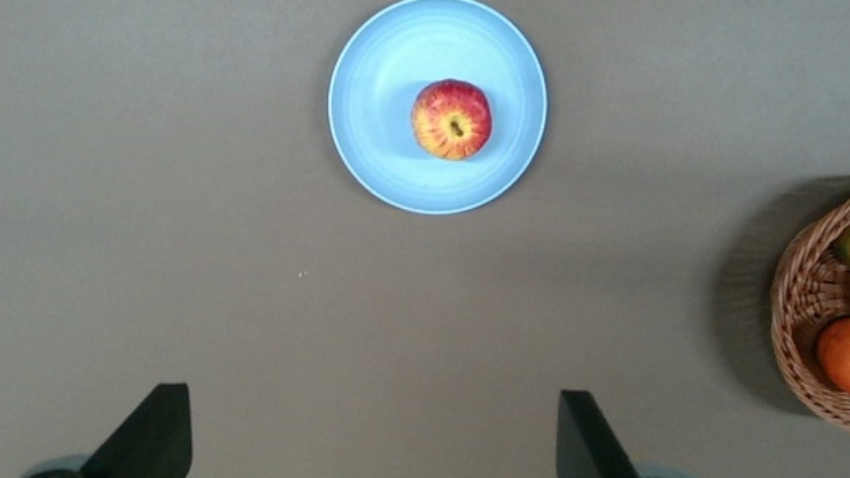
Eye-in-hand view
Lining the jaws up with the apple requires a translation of 2 inches to the right and 4 inches up.
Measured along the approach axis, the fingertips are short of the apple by 15 inches.
